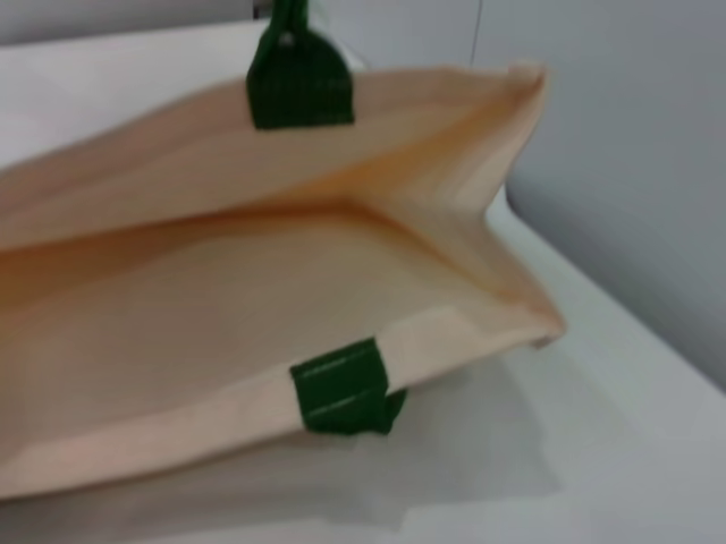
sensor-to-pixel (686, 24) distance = 0.32m
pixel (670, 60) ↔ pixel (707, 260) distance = 0.10m
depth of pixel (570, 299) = 0.38m
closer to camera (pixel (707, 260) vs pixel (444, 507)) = pixel (444, 507)
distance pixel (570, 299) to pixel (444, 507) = 0.15m
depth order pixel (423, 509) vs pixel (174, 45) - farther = pixel (174, 45)
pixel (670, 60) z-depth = 0.33m
